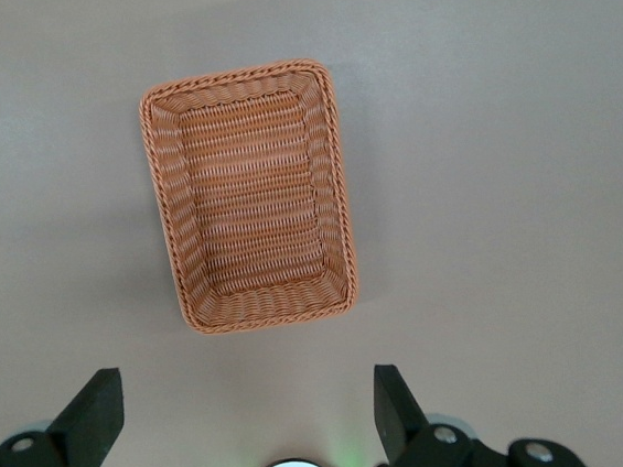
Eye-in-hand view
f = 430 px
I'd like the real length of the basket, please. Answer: approximately 336mm
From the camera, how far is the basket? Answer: approximately 593mm
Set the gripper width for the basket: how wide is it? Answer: approximately 239mm
